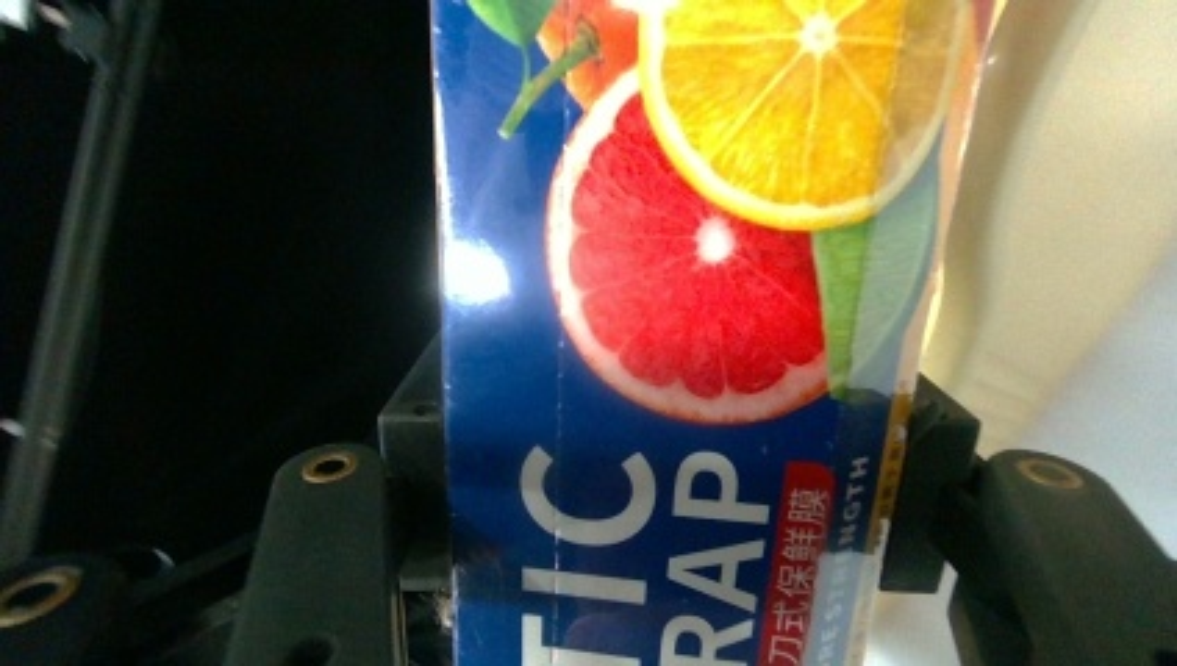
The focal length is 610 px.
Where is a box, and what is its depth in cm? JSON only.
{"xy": [698, 159], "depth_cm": 4.6}
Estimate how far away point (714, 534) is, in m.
0.054
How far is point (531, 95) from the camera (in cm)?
4.6
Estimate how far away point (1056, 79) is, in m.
0.264
